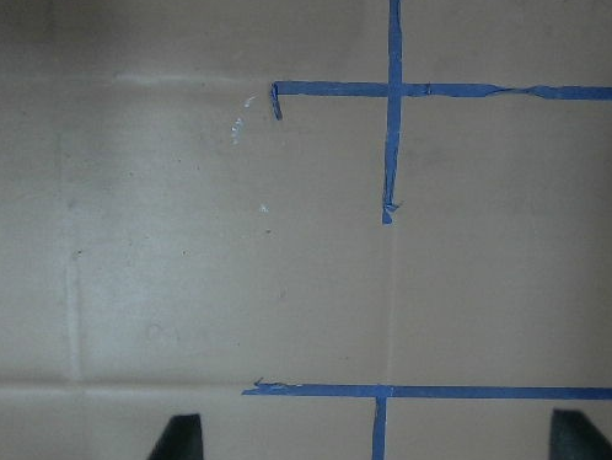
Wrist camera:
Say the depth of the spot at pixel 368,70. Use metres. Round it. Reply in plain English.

0.42 m from the camera.

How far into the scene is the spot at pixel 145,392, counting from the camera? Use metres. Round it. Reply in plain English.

I'd say 0.47 m.

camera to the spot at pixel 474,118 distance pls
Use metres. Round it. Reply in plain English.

Roughly 0.43 m.

